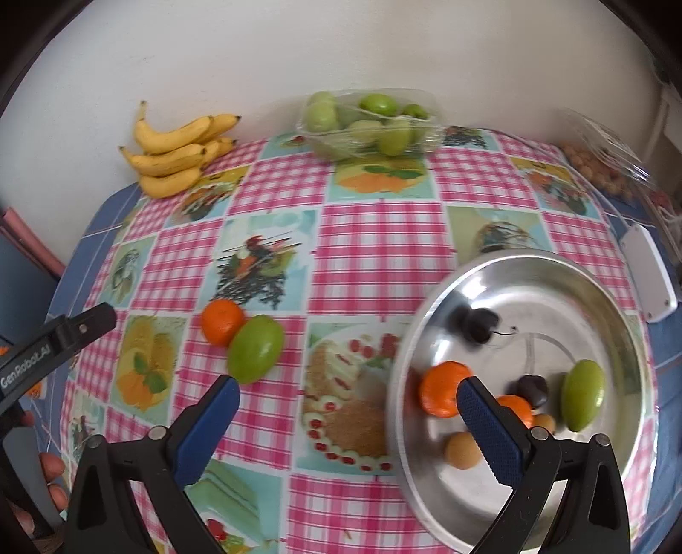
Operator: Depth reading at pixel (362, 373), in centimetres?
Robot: 18.3 centimetres, roughly.
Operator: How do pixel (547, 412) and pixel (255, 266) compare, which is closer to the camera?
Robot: The nearer one is pixel (547, 412).
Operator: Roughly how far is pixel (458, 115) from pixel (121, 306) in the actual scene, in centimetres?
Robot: Close to 56.3 centimetres.
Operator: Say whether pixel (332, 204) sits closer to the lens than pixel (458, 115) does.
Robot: yes
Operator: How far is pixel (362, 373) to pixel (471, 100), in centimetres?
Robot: About 41.4 centimetres, straight-line.
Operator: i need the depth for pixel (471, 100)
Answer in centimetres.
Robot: Close to 28.0 centimetres.
